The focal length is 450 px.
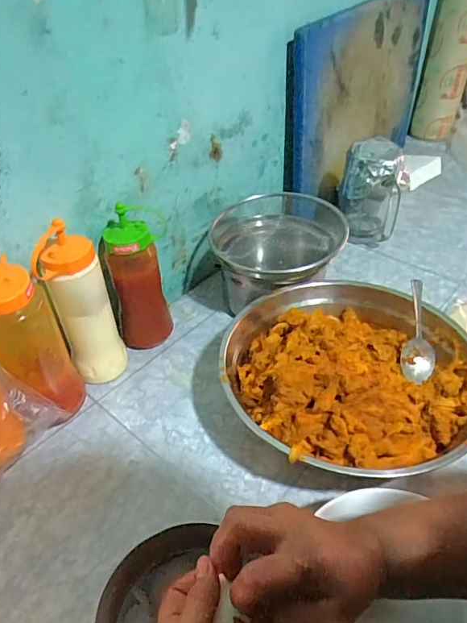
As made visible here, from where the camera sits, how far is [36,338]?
0.468 metres

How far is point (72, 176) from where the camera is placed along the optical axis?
51.3 cm

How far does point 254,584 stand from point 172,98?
53.9cm

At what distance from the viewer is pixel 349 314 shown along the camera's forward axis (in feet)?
2.048

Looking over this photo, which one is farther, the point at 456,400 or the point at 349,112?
the point at 349,112

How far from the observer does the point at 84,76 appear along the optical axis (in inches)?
18.89

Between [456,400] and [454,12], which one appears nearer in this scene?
[456,400]

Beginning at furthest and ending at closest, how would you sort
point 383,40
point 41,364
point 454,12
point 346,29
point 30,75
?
1. point 454,12
2. point 383,40
3. point 346,29
4. point 41,364
5. point 30,75

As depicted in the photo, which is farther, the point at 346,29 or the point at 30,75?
the point at 346,29

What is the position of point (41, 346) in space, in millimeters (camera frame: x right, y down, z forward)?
(-209, 38, 475)

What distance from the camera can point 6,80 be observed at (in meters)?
0.424

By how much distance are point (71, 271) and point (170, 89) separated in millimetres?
258

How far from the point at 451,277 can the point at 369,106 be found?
41.5 centimetres

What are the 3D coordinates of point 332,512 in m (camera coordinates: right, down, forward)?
(0.091, 0.185, 0.408)

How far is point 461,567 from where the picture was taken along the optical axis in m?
0.329

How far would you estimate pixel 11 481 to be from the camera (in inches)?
19.14

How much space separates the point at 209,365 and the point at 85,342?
171mm

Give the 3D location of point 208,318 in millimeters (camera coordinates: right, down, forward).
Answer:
(-40, 13, 700)

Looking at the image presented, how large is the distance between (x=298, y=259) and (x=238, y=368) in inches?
9.30

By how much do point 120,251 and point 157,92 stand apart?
0.194 meters

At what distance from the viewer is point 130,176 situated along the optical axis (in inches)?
22.85

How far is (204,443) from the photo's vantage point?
0.527m

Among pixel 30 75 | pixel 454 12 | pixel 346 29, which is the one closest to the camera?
pixel 30 75
